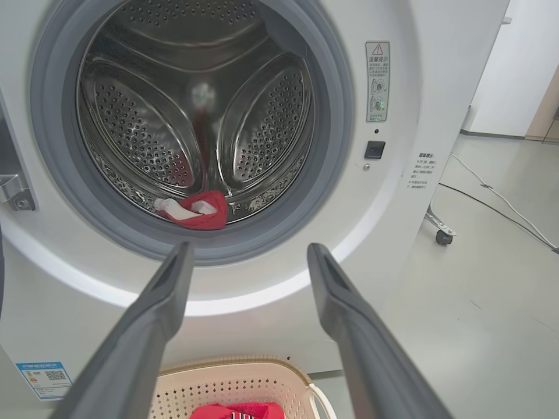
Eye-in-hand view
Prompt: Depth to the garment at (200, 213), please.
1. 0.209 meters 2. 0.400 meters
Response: 2

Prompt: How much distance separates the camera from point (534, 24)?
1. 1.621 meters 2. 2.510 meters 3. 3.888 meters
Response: 2

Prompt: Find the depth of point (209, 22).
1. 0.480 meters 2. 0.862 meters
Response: 1

